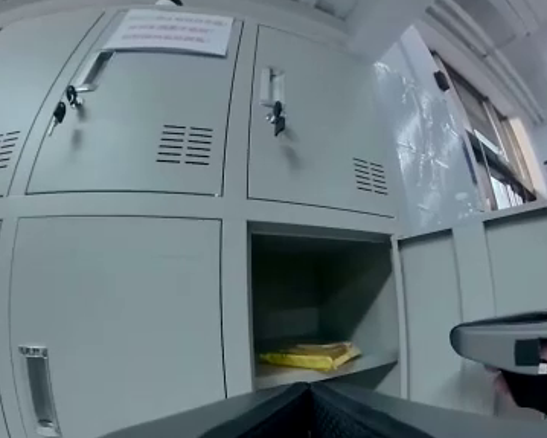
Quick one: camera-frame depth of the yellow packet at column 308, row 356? 30 cm
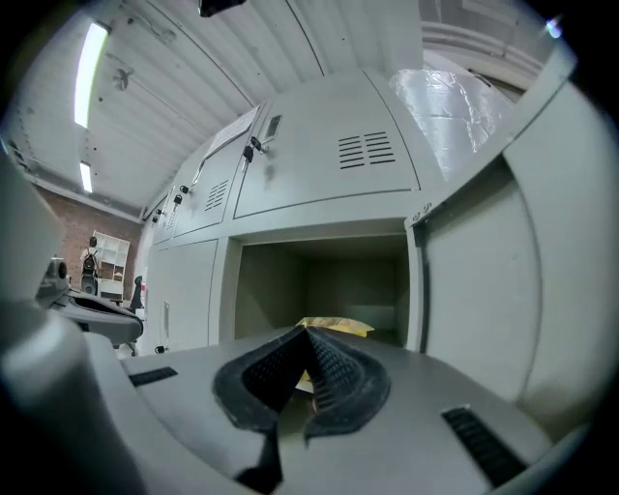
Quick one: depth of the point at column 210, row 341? 19 cm
